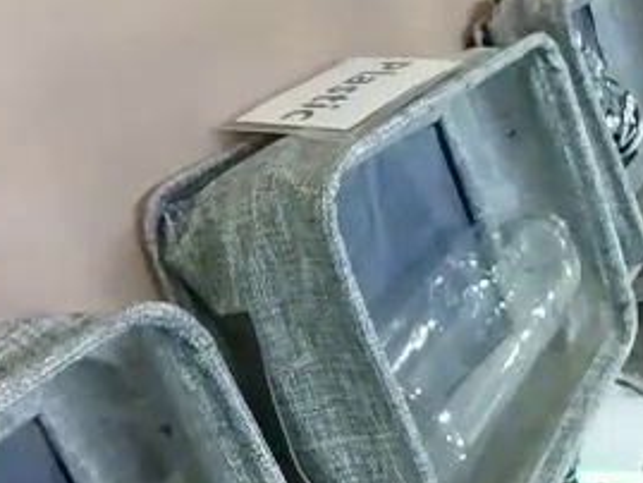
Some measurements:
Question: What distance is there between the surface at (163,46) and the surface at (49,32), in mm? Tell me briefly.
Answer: Estimated: 67 mm.

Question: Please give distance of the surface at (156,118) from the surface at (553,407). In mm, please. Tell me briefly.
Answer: My estimate is 287 mm.

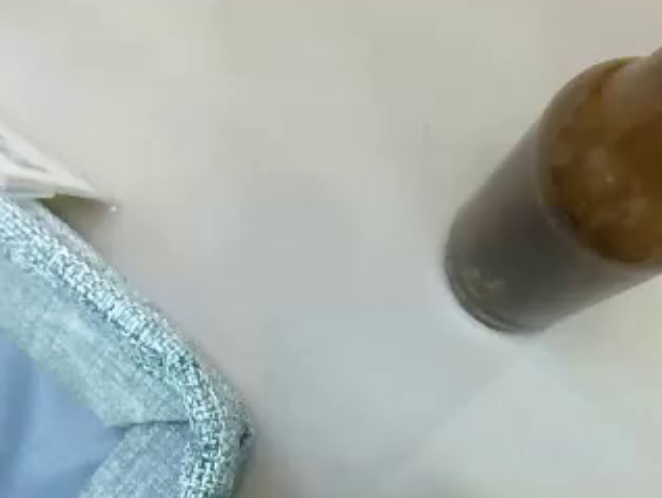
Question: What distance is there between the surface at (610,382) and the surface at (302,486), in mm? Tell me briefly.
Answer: Estimated: 120 mm.

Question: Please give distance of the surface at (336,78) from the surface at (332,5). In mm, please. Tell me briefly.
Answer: My estimate is 34 mm.

